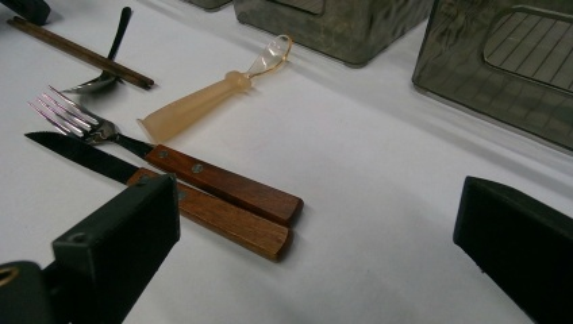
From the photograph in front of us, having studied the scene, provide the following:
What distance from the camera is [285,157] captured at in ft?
0.564

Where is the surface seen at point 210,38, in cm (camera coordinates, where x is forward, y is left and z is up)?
(27.4, 7.1, 11.6)

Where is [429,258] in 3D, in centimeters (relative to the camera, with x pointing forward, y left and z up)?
(12.7, -6.2, -4.2)

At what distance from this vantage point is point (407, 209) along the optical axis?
14.3cm

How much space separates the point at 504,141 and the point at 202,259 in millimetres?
175

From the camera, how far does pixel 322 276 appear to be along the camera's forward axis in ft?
0.416

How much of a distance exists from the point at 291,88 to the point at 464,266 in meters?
0.151

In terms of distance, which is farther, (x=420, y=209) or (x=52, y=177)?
(x=52, y=177)

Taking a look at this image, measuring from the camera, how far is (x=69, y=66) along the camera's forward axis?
267 mm

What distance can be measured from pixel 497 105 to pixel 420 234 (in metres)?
0.098

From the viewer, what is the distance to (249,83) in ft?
0.702

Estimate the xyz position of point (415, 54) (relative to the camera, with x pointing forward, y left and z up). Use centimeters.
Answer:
(22.6, -10.0, 8.3)

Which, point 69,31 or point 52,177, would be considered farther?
point 69,31

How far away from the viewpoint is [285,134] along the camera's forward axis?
0.184 metres

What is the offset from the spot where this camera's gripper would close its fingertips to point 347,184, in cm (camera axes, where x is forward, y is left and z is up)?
(4.4, -2.4, -0.5)

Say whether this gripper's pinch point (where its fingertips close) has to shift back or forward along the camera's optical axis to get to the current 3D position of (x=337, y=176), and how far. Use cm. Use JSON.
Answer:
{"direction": "forward", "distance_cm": 4.8}

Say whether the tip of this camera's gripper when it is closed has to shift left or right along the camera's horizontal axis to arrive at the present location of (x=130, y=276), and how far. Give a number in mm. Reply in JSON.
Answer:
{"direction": "left", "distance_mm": 42}

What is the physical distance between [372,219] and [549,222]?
80 mm

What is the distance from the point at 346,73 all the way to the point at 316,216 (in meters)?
0.123

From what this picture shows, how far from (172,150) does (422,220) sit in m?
0.139

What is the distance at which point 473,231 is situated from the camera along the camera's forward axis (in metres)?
0.085

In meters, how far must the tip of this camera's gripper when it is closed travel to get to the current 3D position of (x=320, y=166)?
0.054

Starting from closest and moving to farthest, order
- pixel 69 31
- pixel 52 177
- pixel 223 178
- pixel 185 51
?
pixel 223 178, pixel 52 177, pixel 185 51, pixel 69 31

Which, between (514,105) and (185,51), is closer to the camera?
(514,105)

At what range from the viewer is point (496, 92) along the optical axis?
0.547 ft

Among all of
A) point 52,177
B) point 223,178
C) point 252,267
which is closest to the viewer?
point 252,267

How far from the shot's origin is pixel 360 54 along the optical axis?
0.217 meters
